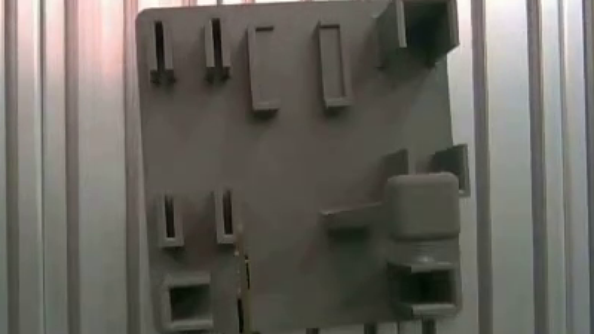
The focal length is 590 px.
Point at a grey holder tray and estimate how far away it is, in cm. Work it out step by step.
Pixel: (299, 128)
Endpoints: (296, 3), (314, 327)
Span in pixels = sqrt((314 - 296)^2 + (327 - 3)^2) = 324 px
Actual span ≈ 21.6 cm
Depth = focal length * actual span / span in pixels = 590 * 21.6 / 324 = 39.3 cm
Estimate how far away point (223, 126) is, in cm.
38.8
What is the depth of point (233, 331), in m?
0.389
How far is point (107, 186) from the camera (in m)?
0.391
